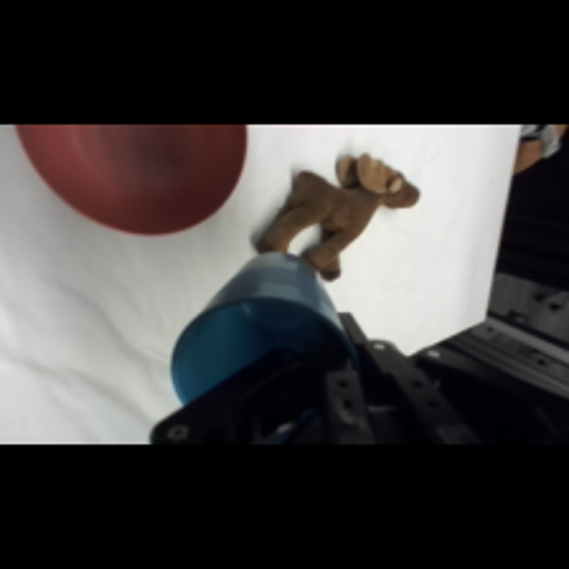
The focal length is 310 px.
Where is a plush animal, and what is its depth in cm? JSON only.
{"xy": [369, 184], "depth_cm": 40.2}
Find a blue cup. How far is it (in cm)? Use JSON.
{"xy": [245, 313], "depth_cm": 19.0}
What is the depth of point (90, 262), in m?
0.317
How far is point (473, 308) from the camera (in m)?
0.692
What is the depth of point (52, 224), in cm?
29.3
